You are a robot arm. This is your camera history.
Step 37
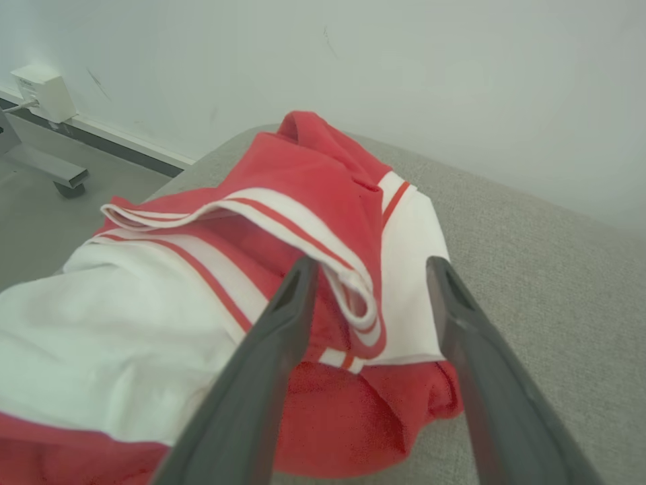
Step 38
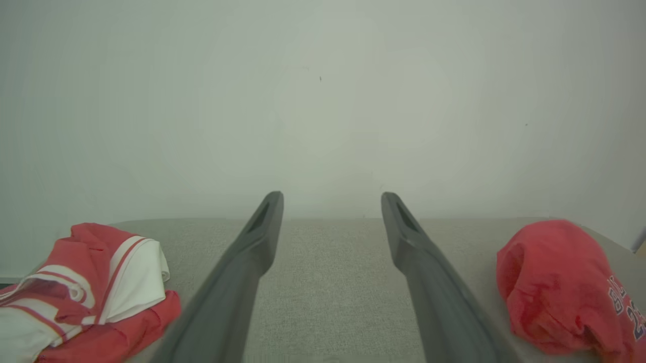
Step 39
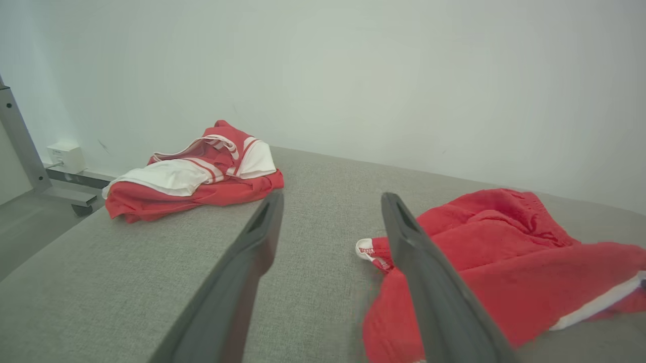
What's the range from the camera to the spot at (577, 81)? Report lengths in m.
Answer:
Around 0.556 m.
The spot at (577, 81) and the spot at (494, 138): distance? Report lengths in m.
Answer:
Approximately 0.215 m.
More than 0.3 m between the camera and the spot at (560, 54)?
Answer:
Yes.
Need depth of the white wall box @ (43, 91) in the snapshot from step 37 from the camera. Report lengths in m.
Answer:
Depth: 0.698 m.
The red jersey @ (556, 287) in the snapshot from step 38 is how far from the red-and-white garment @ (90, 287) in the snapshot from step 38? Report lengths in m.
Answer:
About 0.415 m apart.
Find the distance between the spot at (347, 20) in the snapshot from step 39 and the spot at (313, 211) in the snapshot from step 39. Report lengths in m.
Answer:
Approximately 0.488 m.
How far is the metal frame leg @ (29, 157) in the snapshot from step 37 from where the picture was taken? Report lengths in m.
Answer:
Looks like 0.667 m.
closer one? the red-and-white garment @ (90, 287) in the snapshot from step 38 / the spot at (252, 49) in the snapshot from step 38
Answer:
Pretty sure it's the red-and-white garment @ (90, 287) in the snapshot from step 38.
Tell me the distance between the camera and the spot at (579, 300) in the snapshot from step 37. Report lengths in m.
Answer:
0.188 m or so.
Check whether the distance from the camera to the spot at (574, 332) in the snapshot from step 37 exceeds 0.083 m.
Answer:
Yes.
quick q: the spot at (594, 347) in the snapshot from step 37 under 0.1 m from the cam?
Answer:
No.
